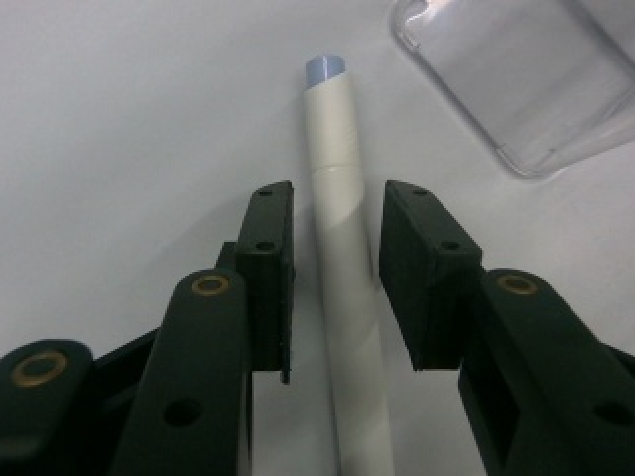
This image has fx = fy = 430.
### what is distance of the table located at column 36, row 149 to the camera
That's 11.8 centimeters.

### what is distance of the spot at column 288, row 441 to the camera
That's 11.1 centimeters.

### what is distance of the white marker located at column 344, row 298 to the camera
That's 9.5 centimeters.

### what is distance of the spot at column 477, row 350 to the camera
That's 6.4 centimeters.

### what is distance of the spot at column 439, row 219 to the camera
That's 7.7 centimeters.

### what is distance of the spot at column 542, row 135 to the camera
That's 11.8 centimeters.

